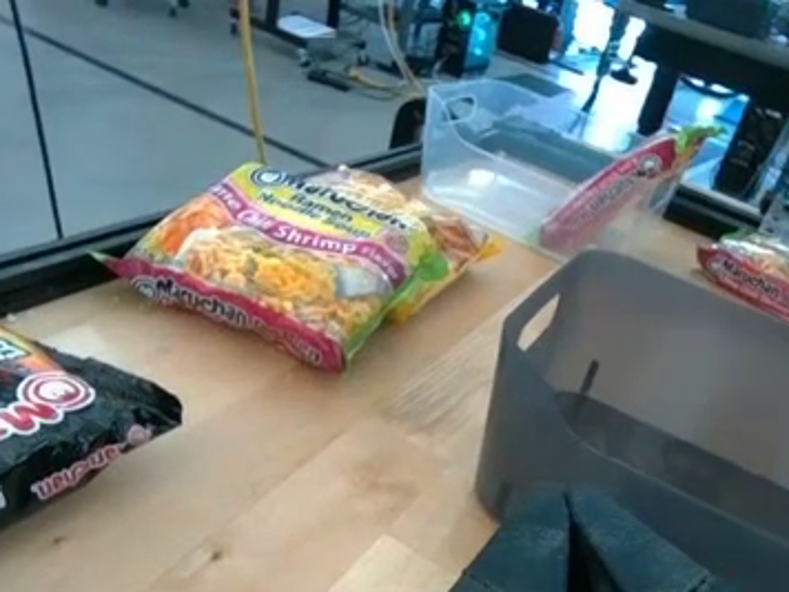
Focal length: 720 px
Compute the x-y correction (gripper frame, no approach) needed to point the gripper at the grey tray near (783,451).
Shift 137 mm to the right and 96 mm down.
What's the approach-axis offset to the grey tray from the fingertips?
The grey tray is 247 mm ahead.
